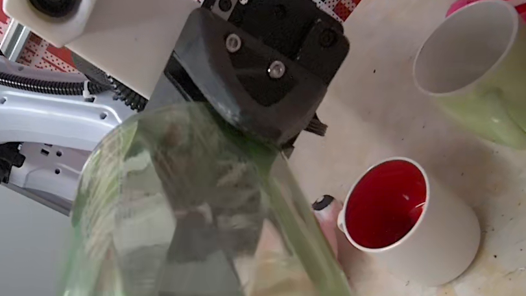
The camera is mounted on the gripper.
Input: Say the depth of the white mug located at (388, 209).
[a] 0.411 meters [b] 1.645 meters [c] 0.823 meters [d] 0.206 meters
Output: [a] 0.411 meters
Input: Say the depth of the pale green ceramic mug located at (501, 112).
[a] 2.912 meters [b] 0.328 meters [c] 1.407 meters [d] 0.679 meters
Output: [b] 0.328 meters
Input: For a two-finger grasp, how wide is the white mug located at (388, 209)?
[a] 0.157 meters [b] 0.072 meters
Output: [b] 0.072 meters
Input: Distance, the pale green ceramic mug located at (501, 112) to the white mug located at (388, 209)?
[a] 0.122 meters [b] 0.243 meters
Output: [a] 0.122 meters
